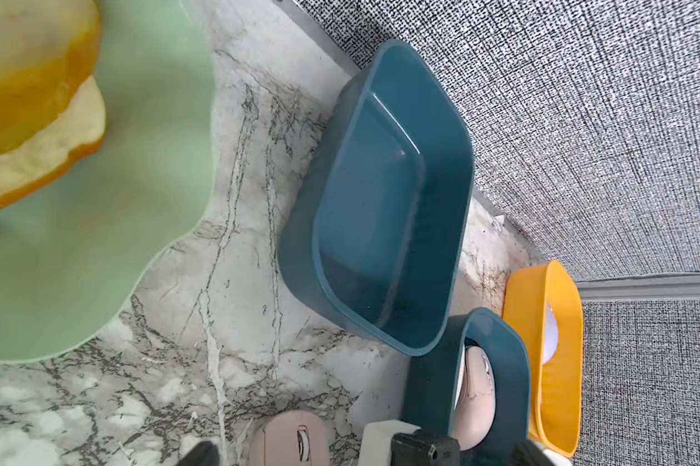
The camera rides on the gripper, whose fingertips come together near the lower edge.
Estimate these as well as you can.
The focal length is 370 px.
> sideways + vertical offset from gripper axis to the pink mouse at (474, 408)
126 mm to the right / 237 mm down
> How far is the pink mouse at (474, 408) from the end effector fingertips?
About 348 mm
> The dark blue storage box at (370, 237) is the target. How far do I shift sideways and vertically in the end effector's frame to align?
14 mm to the right / 68 mm down
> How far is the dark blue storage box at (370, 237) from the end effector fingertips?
About 275 mm
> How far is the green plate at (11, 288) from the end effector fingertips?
About 165 mm
